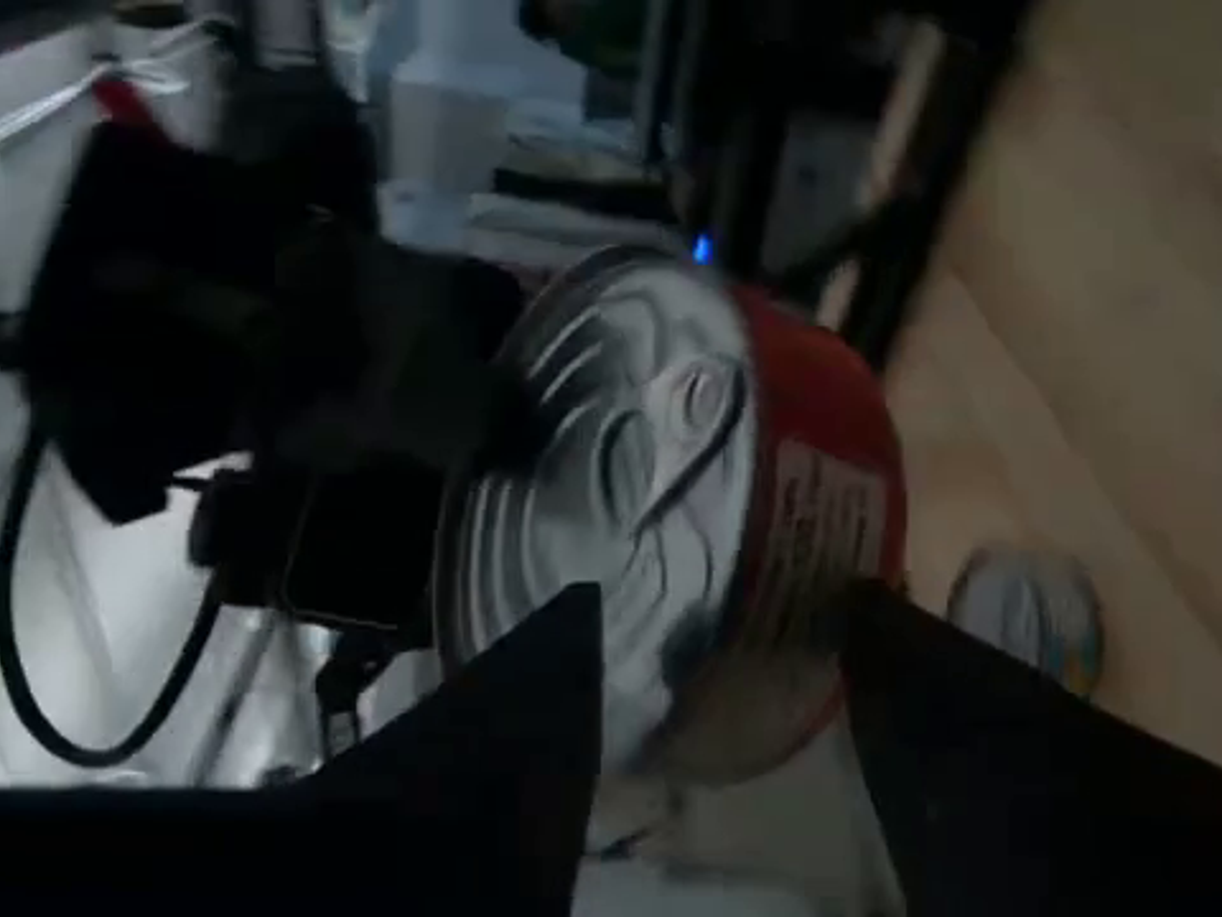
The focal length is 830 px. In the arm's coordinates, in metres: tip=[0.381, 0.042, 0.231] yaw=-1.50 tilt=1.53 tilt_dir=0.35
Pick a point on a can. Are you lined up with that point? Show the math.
Can: at (642, 485)
Where the gripper would land if lowered vertically: (724, 603)
Error right in the image ≈ 0.004 m
Error up in the image ≈ 0.018 m
Image right, in the arm's axes = (cos(yaw), sin(yaw)) = (cos(-1.50), sin(-1.50)) = (0.071, -0.997)
Image up, in the arm's axes = (-sin(yaw), cos(yaw)) = (0.997, 0.071)
Move = error right × image right + error up × image up = 0.004 × (0.071, -0.997) + 0.018 × (0.997, 0.071) = (0.018, -0.003) m
Goal = tip + move = (0.381, 0.042) + (0.018, -0.003) = (0.399, 0.039) m
Distance to move = √(0.018² + (-0.003)²) = 0.018 m
Lined up (within 0.02 m)? 0.018 < 0.02, so yes
